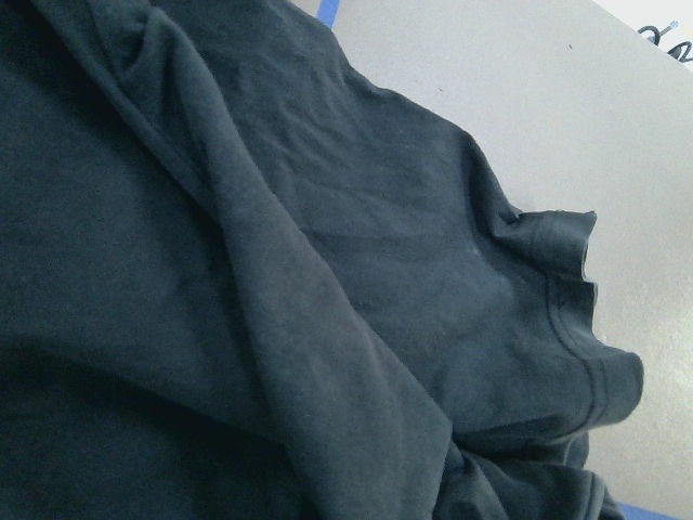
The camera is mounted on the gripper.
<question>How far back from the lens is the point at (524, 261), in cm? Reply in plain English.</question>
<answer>The distance from the camera to the point at (524, 261) is 25 centimetres.</answer>
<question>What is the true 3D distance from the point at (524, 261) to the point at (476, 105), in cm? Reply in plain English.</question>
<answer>In the real scene, the point at (524, 261) and the point at (476, 105) are separated by 11 centimetres, point to point.</answer>
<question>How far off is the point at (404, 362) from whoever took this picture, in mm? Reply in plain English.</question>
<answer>Looking through the camera, the point at (404, 362) is about 192 millimetres away.</answer>
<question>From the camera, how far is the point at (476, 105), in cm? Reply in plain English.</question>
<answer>The point at (476, 105) sits 31 centimetres from the camera.</answer>
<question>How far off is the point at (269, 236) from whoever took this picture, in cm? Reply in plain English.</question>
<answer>The z-distance from the camera to the point at (269, 236) is 16 centimetres.</answer>
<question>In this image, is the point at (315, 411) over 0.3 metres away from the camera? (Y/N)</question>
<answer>N</answer>
